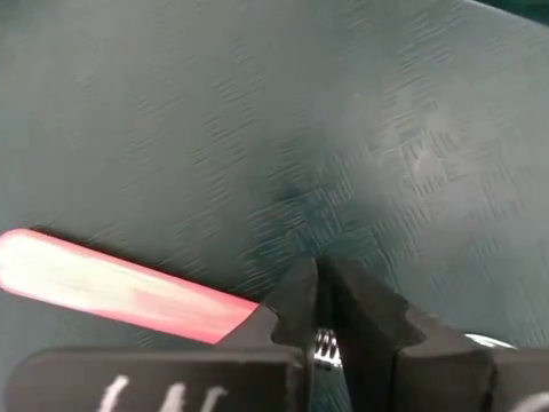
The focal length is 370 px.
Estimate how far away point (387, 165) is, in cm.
10.5
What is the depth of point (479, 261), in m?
0.11
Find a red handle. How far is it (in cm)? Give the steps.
Position in the image: (46, 269)
Edge pixels: (110, 317), (127, 262)
Size in pixels = √((127 - 110)² + (317 - 262)²) = 58 px
Actual size ≈ 1.7 cm
Distance = focal length × actual size / size in pixels = 370 × 1.7 / 58 = 10.8 cm
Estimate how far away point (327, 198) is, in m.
0.11
